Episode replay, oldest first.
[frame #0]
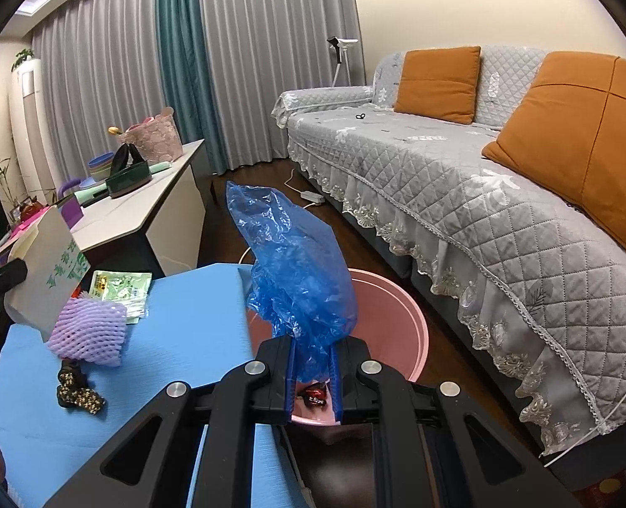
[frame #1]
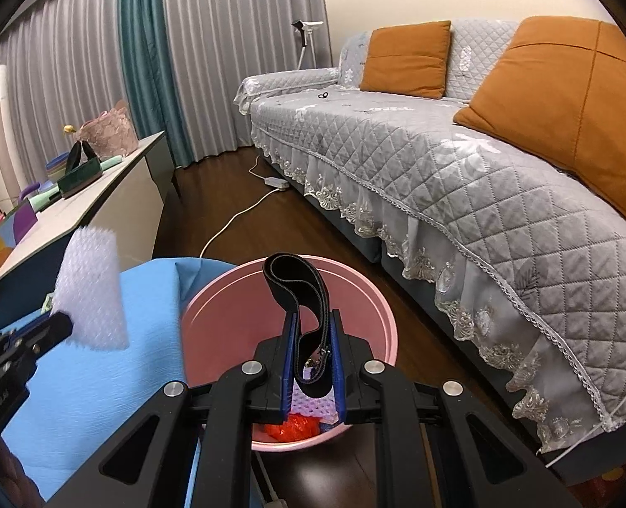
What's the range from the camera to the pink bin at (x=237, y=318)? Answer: 14 in
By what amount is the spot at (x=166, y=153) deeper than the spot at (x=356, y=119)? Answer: 24 in
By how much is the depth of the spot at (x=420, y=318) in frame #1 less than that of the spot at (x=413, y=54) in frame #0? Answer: 16 in
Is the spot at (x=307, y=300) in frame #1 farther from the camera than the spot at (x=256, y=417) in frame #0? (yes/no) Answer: yes
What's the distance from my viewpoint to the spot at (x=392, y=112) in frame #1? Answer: 18 in
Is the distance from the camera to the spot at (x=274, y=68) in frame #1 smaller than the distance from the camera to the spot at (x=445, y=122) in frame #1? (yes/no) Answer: no
